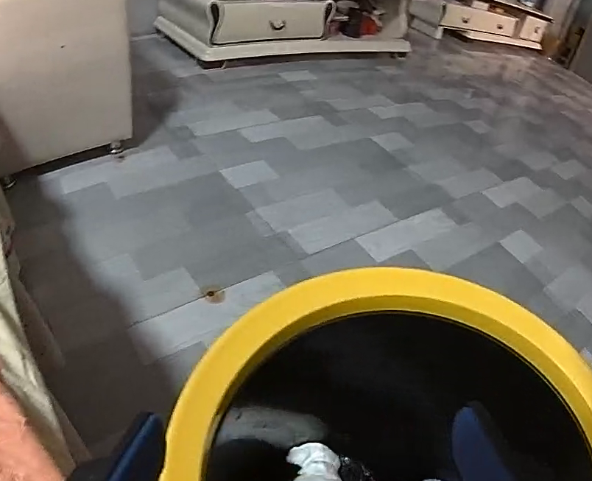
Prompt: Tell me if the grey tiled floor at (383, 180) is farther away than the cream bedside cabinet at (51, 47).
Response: Yes.

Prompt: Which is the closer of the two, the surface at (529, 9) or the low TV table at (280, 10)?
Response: The low TV table at (280, 10).

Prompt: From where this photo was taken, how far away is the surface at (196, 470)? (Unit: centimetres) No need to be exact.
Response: About 17 centimetres.

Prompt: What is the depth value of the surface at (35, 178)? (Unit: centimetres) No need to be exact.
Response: About 115 centimetres.

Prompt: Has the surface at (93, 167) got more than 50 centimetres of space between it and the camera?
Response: Yes.

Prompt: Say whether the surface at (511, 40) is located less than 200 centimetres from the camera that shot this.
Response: No.

